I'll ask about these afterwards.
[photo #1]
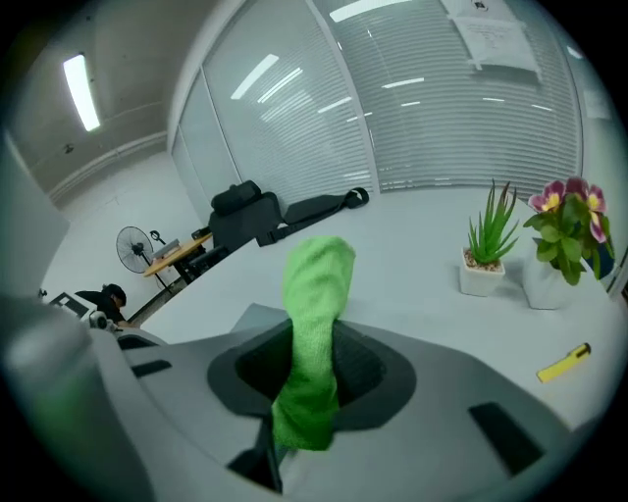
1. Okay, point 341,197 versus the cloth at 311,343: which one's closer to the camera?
the cloth at 311,343
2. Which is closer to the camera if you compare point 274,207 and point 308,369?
point 308,369
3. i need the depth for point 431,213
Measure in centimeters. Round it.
34 cm
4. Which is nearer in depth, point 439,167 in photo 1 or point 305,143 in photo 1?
point 439,167 in photo 1
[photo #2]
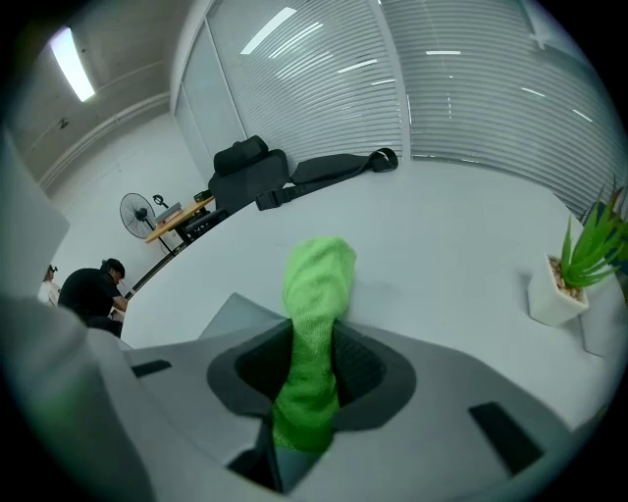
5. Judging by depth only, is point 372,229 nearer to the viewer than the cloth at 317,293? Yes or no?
no
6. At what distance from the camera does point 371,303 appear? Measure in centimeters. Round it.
12 cm
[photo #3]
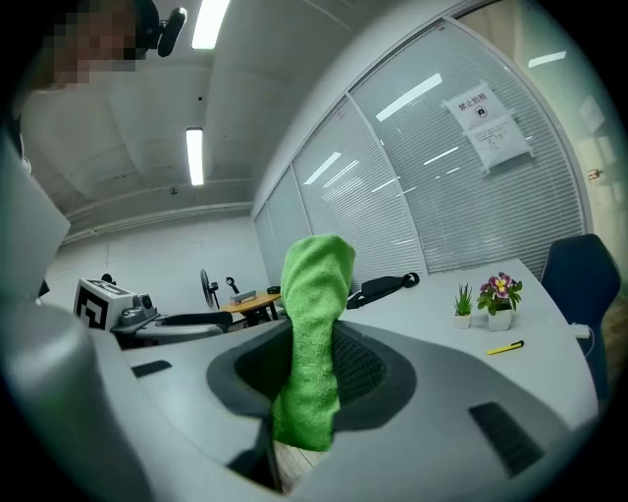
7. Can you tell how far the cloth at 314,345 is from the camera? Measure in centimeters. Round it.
9 cm
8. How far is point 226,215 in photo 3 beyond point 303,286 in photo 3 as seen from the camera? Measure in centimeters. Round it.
326 cm
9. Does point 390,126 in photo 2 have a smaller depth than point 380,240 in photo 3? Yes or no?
yes
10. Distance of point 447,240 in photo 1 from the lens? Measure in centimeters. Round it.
23 cm
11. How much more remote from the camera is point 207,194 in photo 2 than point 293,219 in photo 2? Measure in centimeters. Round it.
96 cm
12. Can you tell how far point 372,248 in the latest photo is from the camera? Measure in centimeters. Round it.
114 cm
